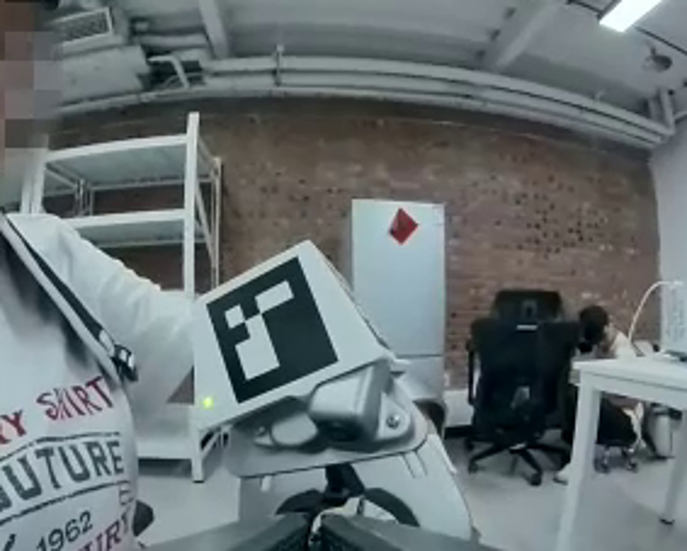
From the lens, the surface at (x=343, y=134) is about 2.63m away.
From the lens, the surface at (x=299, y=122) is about 2.59m away.
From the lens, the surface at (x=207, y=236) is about 2.20m away.
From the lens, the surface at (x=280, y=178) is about 2.53m away.
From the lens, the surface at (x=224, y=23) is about 2.13m away.
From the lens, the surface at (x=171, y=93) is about 2.38m away.
